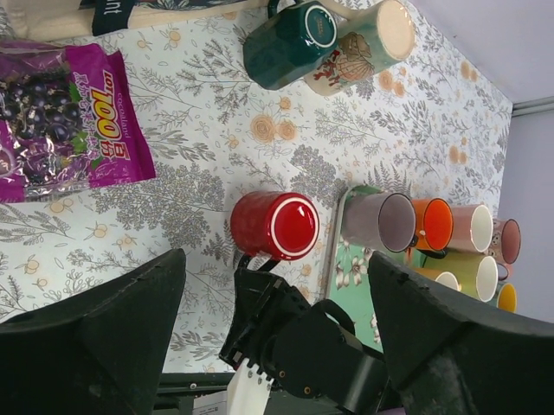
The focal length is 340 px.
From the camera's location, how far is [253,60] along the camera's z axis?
43.8cm

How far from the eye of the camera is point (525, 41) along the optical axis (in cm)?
70.5

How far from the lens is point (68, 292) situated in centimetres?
34.6

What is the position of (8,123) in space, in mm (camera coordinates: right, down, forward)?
(-210, -68, 260)

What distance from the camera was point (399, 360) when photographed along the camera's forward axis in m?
0.106

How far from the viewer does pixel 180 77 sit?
1.332 feet

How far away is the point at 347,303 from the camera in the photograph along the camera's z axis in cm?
56.6

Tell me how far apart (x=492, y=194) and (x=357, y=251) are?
51.0 centimetres

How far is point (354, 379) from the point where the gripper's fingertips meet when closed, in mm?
113

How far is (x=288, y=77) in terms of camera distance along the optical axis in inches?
17.07

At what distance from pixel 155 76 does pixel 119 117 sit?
0.094 metres

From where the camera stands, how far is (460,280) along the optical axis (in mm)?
601

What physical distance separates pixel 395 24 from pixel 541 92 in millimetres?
708

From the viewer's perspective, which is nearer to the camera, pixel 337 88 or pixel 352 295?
pixel 337 88

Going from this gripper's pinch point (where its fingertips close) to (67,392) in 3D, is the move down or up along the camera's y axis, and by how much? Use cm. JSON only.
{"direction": "down", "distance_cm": 1.7}

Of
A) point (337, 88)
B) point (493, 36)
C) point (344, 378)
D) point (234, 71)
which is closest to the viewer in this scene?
point (344, 378)

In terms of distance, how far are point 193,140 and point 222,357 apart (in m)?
0.252

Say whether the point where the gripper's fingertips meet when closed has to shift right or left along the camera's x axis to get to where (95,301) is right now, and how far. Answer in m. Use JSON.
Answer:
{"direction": "left", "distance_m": 0.044}

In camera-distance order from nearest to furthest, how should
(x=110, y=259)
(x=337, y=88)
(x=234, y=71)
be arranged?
(x=110, y=259), (x=234, y=71), (x=337, y=88)

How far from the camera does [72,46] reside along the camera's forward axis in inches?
11.20

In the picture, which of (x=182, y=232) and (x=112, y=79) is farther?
(x=182, y=232)

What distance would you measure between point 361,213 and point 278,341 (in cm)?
30.4

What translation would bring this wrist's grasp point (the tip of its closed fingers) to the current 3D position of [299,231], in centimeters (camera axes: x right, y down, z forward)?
(2.7, 0.5, 25.8)

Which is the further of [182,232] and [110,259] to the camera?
[182,232]

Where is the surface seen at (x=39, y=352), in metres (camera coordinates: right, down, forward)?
(-0.041, 0.024, 0.058)

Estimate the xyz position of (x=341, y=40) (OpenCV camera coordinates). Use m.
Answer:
(0.083, -0.223, 0.438)

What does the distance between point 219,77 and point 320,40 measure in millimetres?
136
